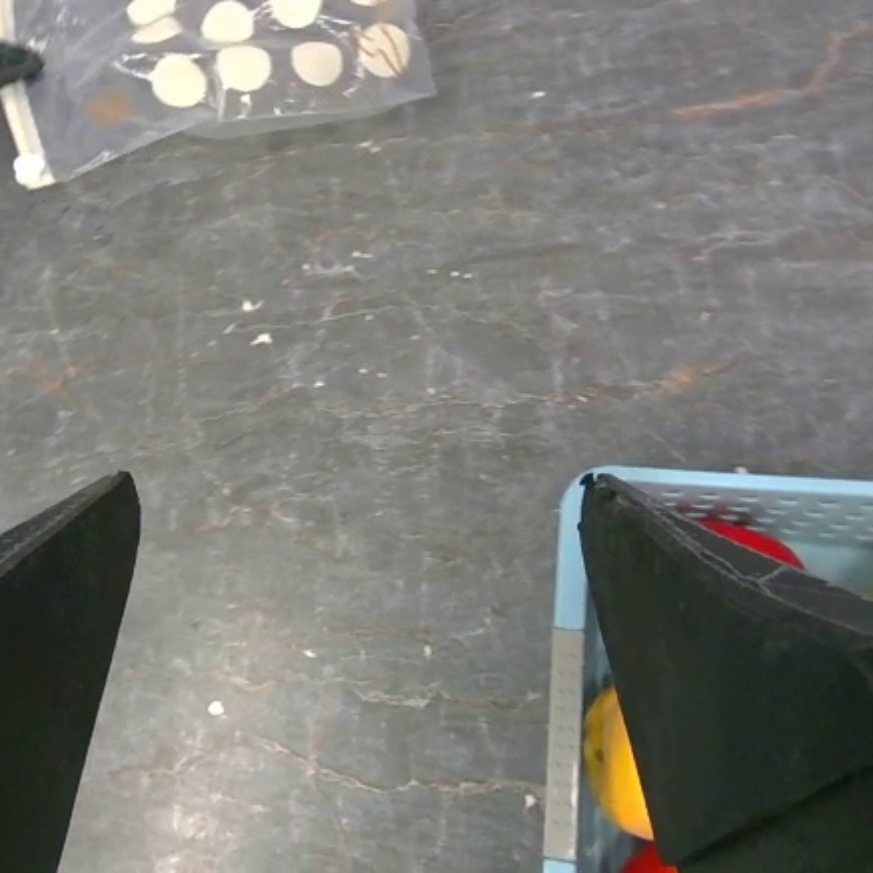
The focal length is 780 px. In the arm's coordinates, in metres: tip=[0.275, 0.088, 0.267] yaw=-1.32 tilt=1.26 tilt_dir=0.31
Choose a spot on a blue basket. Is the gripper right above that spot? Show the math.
Blue basket: at (852, 528)
Where the gripper would land: (464, 612)
Gap right in the image ~ 0.171 m
Gap up in the image ~ 0.026 m
Image right, in the arm's axes = (cos(yaw), sin(yaw)) = (cos(-1.32), sin(-1.32)) = (0.248, -0.969)
Image up, in the arm's axes = (-sin(yaw), cos(yaw)) = (0.969, 0.248)
Move = gap right * image right + gap up * image up = 0.171 * (0.248, -0.969) + 0.026 * (0.969, 0.248) = (0.068, -0.159) m
Target = tip + move = (0.275, 0.088) + (0.068, -0.159) = (0.343, -0.071) m
Length of the move = sqrt(0.068**2 + (-0.159)**2) = 0.173 m
Lined up (within 0.02 m)? 0.173 >= 0.02, so no
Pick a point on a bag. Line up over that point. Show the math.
Bag: at (216, 24)
Where the gripper would land: (464, 612)
Gap right in the image ~ -0.117 m
Gap up in the image ~ 0.319 m
Image right, in the arm's axes = (cos(yaw), sin(yaw)) = (cos(-1.32), sin(-1.32)) = (0.248, -0.969)
Image up, in the arm's axes = (-sin(yaw), cos(yaw)) = (0.969, 0.248)
Move = gap right * image right + gap up * image up = -0.117 * (0.248, -0.969) + 0.319 * (0.969, 0.248) = (0.280, 0.192) m
Target = tip + move = (0.275, 0.088) + (0.280, 0.192) = (0.555, 0.280) m
Length of the move = sqrt(0.280**2 + 0.192**2) = 0.340 m
Lined up before moving (within 0.02 m)? 0.340 >= 0.02, so no
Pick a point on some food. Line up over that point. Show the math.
Food: at (612, 774)
Where the gripper would land: (464, 612)
Gap right in the image ~ 0.058 m
Gap up in the image ~ -0.068 m
Image right, in the arm's axes = (cos(yaw), sin(yaw)) = (cos(-1.32), sin(-1.32)) = (0.248, -0.969)
Image up, in the arm's axes = (-sin(yaw), cos(yaw)) = (0.969, 0.248)
Move = gap right * image right + gap up * image up = 0.058 * (0.248, -0.969) + (-0.068) * (0.969, 0.248) = (-0.052, -0.073) m
Target = tip + move = (0.275, 0.088) + (-0.052, -0.073) = (0.223, 0.015) m
Length of the move = sqrt((-0.052)**2 + (-0.073)**2) = 0.090 m
Lined up before moving (within 0.02 m)? 0.090 >= 0.02, so no
